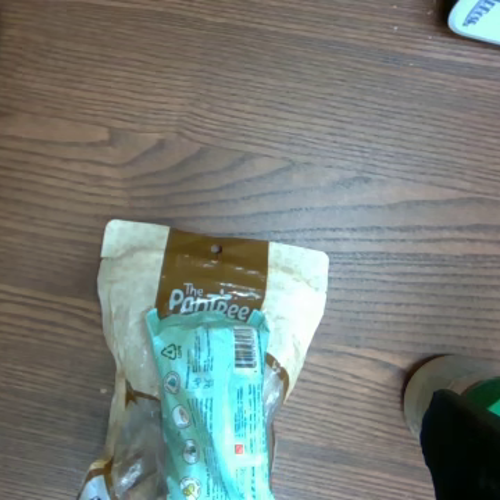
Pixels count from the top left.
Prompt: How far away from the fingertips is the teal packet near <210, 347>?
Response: About 17.2 centimeters from the teal packet near <210, 347>.

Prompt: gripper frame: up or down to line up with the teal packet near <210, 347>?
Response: You'd move down.

